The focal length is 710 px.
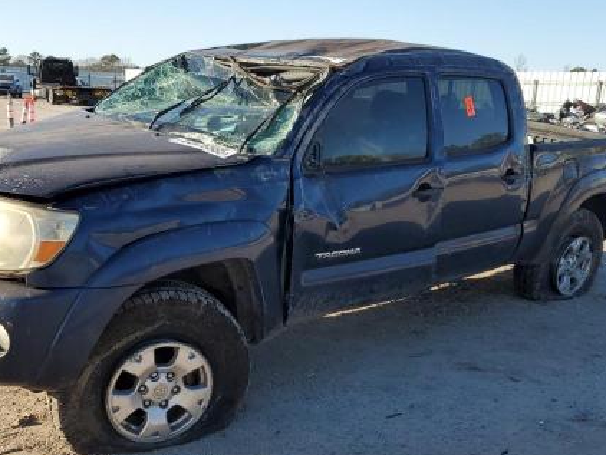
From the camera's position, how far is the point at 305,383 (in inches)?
158

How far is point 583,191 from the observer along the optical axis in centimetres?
561

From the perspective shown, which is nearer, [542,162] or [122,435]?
[122,435]

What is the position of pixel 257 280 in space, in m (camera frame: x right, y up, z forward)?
(-0.22, -0.25, 3.34)

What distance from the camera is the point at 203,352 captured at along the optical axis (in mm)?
3173

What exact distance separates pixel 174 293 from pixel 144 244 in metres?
0.28

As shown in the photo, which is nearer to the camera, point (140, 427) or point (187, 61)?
point (140, 427)

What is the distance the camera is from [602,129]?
1991 centimetres

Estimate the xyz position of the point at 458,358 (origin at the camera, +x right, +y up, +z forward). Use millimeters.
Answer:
(993, -838, 4589)

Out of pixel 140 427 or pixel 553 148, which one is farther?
pixel 553 148

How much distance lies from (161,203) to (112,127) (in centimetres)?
117

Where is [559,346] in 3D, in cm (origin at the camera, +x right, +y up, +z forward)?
(173, -81, 491)

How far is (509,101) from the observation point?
4.96 metres

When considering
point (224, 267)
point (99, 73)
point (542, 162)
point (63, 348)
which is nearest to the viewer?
point (63, 348)

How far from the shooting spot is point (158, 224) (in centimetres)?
294

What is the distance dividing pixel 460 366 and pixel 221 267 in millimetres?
1906

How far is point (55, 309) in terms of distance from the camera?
267 centimetres

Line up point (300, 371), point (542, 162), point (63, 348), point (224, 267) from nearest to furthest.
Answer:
point (63, 348), point (224, 267), point (300, 371), point (542, 162)

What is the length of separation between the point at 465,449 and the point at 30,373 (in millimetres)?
2050

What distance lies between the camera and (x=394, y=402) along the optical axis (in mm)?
3865

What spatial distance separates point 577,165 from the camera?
556 cm

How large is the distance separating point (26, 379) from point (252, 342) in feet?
3.79

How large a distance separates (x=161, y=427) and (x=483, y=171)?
2620 mm
